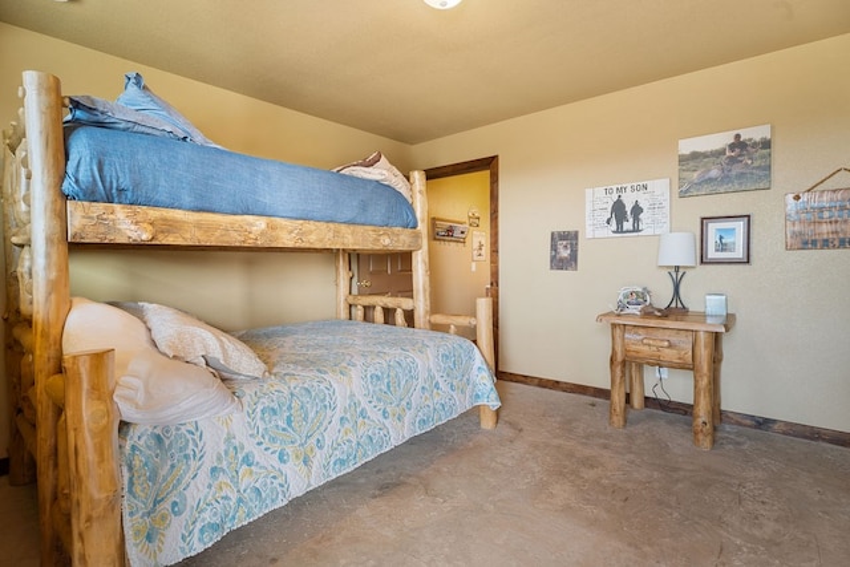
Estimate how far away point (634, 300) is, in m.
2.961
